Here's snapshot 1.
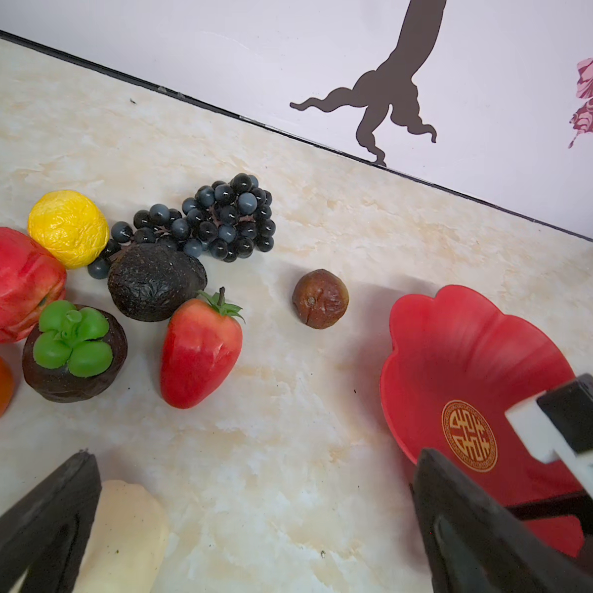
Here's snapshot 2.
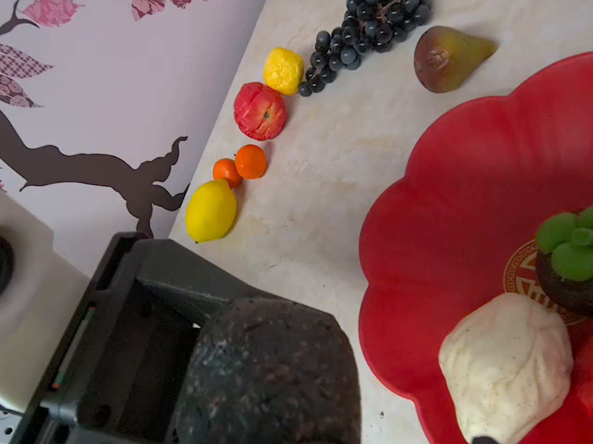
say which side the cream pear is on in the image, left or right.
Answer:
right
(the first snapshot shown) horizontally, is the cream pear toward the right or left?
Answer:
left
